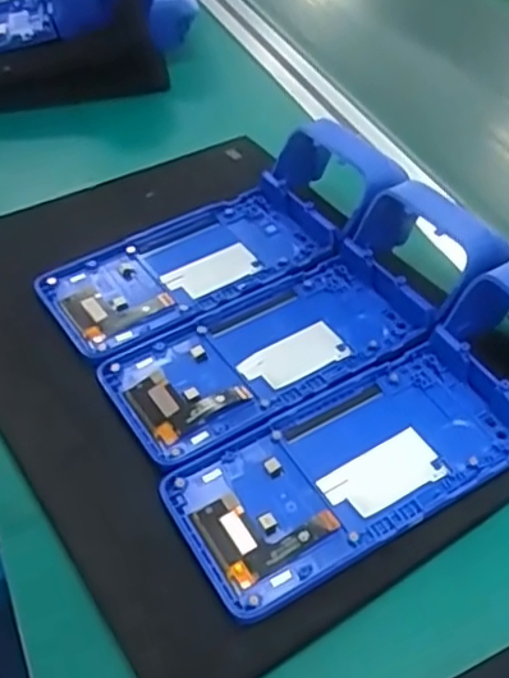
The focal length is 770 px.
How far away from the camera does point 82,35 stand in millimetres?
624

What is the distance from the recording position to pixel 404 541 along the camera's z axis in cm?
33.3

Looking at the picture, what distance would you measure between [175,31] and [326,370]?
1.387 feet

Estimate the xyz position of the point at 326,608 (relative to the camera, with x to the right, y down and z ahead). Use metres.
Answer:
(0.030, 0.113, 0.319)

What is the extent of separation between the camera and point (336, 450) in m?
0.364

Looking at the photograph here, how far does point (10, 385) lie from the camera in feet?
1.381

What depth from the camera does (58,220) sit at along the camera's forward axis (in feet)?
1.695

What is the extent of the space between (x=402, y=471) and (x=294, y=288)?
0.141 meters

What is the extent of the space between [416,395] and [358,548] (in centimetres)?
9.4

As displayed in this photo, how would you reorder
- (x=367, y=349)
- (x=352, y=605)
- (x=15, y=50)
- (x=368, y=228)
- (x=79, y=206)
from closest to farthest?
(x=352, y=605), (x=367, y=349), (x=368, y=228), (x=79, y=206), (x=15, y=50)

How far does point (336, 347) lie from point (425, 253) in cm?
11.9

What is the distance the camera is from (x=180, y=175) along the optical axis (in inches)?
22.13

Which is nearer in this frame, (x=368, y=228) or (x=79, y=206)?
(x=368, y=228)

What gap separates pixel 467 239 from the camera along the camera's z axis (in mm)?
411

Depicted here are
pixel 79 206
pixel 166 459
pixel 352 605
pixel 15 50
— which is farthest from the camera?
pixel 15 50

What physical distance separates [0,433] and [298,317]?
16.8 centimetres

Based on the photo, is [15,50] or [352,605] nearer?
[352,605]

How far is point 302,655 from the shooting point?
0.311 meters

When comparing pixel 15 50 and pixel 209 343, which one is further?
pixel 15 50

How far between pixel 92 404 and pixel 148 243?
4.98 inches

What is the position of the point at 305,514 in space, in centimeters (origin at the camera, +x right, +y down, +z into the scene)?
(2.3, 7.8, 33.9)

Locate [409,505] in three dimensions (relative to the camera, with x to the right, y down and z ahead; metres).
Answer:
(0.070, 0.075, 0.339)

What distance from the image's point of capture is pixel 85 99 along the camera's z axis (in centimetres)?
65.7
